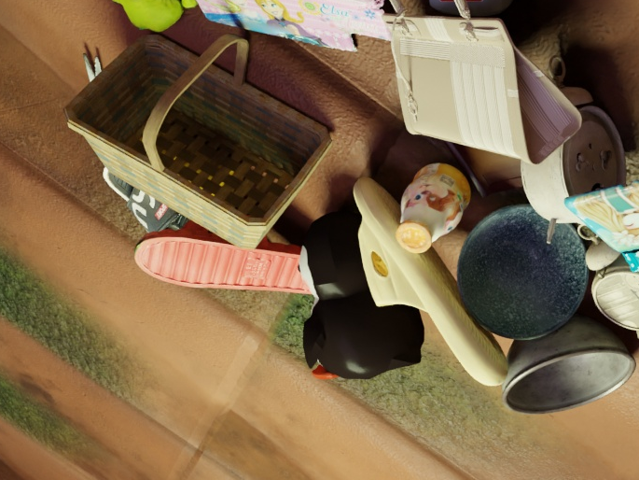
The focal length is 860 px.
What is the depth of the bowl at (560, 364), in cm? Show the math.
Opposite edges: (502, 396), (625, 345)
Actual span ≈ 14.2 cm
Span in pixels = √((625 - 502)² + (396 - 345)²) = 133 px
Distance = focal length · actual span / span in pixels = 860 · 14.2 / 133 = 91.8 cm
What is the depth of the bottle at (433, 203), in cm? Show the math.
Opposite edges: (452, 166), (408, 251)
Actual span ≈ 9.6 cm
Span in pixels = √((452 - 408)² + (251 - 166)²) = 96 px
Distance = focal length · actual span / span in pixels = 860 · 9.6 / 96 = 86.0 cm
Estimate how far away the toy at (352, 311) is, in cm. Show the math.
Opposite edges: (352, 209), (352, 378)
Actual span ≈ 19.2 cm
Span in pixels = 378 - 209 = 169 px
Distance = focal length · actual span / span in pixels = 860 · 19.2 / 169 = 97.7 cm
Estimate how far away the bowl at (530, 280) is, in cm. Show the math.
Opposite edges: (522, 204), (522, 339)
Actual span ≈ 13.9 cm
Span in pixels = 339 - 204 = 135 px
Distance = focal length · actual span / span in pixels = 860 · 13.9 / 135 = 88.5 cm
